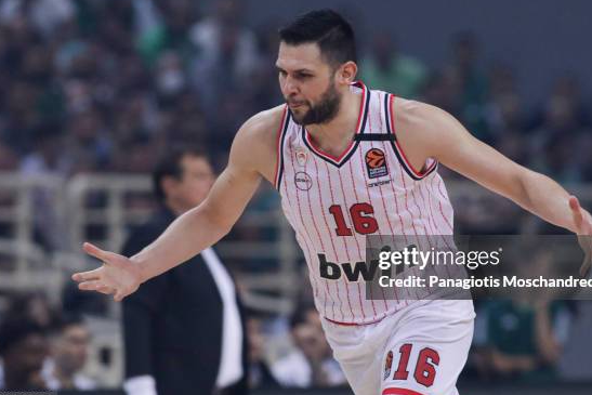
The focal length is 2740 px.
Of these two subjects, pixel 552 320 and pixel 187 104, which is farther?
pixel 187 104

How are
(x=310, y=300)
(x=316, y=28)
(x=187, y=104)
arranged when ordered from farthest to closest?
(x=187, y=104)
(x=310, y=300)
(x=316, y=28)

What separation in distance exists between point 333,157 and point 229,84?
16.2m

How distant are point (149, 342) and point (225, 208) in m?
2.25

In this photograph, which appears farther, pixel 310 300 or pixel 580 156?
pixel 580 156

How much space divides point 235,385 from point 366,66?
13.8 meters

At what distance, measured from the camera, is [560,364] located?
68.6ft

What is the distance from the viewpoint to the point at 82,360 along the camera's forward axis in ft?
59.5

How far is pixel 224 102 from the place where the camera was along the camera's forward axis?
27611mm

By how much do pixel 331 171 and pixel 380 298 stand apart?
0.66m

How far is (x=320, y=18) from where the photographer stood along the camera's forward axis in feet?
40.0

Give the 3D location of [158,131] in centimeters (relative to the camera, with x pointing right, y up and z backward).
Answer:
(-131, 63, -2616)

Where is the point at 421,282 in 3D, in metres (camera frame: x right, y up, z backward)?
(0.56, -0.38, -12.32)

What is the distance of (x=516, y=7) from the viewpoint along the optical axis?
32925mm

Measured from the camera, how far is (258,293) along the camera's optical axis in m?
26.3

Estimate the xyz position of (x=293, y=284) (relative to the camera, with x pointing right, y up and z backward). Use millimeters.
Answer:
(-19, -775, -24501)

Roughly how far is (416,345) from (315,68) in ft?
4.23

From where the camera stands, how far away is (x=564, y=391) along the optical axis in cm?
1784

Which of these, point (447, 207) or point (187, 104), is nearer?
point (447, 207)

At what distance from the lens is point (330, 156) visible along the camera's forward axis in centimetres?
1214

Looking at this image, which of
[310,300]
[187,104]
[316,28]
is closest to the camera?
[316,28]

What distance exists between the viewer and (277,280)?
24955 millimetres

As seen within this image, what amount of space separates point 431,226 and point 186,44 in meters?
16.5
